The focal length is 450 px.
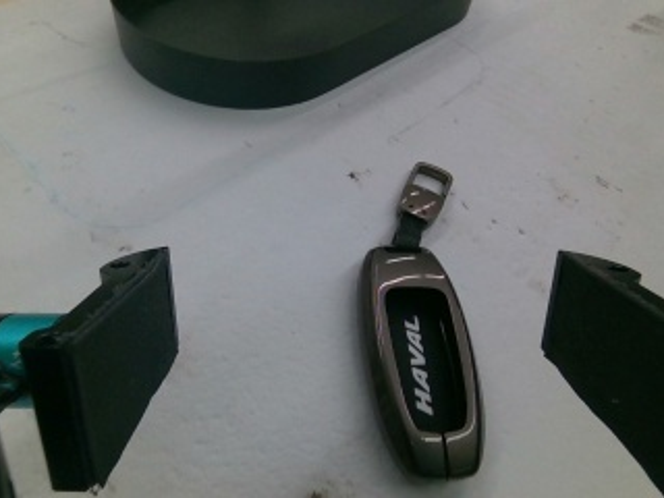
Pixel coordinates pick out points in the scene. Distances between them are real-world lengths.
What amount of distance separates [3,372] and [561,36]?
0.419 meters

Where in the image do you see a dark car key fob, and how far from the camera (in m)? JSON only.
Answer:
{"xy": [426, 364], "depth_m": 0.167}

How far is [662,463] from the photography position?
0.070m

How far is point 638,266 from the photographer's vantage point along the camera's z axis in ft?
0.740

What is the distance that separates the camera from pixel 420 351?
0.169m

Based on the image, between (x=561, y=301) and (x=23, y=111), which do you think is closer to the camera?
(x=561, y=301)

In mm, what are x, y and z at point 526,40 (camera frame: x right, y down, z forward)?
(148, -160, 348)

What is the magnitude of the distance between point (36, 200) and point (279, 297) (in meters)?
0.117

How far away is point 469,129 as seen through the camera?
27.0cm

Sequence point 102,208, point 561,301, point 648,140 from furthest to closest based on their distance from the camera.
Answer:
point 648,140
point 102,208
point 561,301

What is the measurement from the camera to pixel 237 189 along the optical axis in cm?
21.5

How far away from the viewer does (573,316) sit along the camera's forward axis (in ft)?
0.301

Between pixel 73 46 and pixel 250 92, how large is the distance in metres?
0.117

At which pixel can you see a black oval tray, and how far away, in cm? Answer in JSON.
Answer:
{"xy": [279, 46], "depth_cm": 29.0}

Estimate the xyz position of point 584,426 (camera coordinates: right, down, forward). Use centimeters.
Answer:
(9.5, 6.7, 17.2)

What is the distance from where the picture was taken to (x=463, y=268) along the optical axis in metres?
0.208

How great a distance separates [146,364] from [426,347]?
11.4 cm

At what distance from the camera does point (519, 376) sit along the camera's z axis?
0.591 ft

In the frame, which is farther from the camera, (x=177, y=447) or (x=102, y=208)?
(x=102, y=208)
